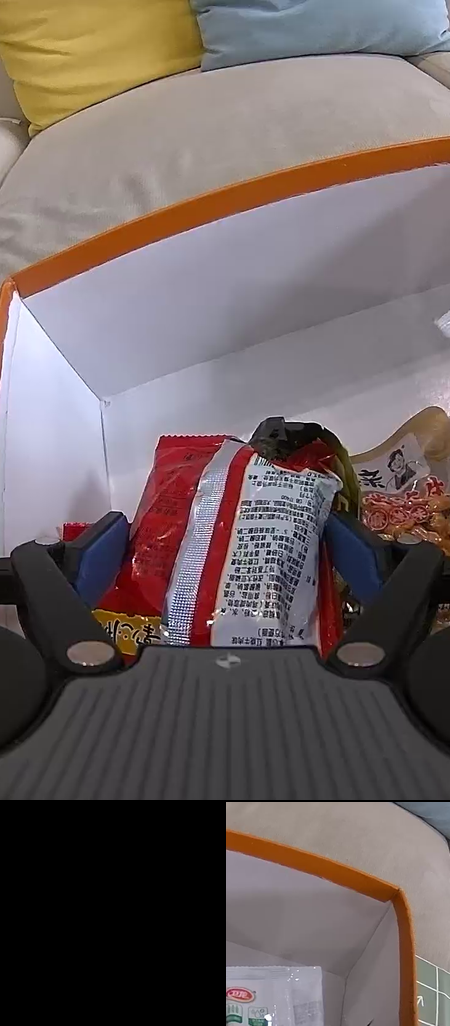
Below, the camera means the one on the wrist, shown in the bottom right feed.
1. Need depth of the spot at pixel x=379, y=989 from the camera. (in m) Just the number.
0.198
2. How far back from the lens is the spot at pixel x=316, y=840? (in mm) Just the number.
457
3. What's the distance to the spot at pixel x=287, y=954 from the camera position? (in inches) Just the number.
10.7
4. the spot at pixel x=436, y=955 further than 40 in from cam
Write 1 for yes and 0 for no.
0
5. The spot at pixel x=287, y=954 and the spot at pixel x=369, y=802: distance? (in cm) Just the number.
48.7
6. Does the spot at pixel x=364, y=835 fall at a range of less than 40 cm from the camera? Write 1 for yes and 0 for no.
0
